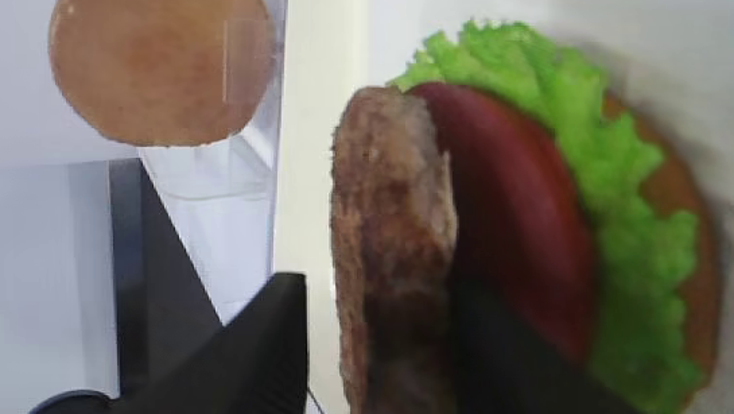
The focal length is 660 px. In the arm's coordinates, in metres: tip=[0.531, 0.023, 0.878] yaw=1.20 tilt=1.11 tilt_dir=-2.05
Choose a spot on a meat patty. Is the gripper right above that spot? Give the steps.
Meat patty: pixel (392, 328)
Spot straight below the gripper: (509, 278)
Gap right in the image ≈ 0.008 m, ignoring height (the point only appears left of the landing spot because of the viewpoint)
Gap up in the image ≈ 0.000 m
Image right, in the arm's axes = (cos(yaw), sin(yaw)) = (cos(1.20), sin(1.20)) = (0.362, 0.932)
Image up, in the arm's axes = (-sin(yaw), cos(yaw)) = (-0.932, 0.362)
Move = gap right × image right + gap up × image up = 0.008 × (0.362, 0.932) + 0.000 × (-0.932, 0.362) = (0.003, 0.007) m
New position = tip + move = (0.531, 0.023) + (0.003, 0.007) = (0.534, 0.030) m
Length of the move = √(0.003² + 0.007²) = 0.008 m
Lined up (within 0.02 m)? 0.008 < 0.02, so yes
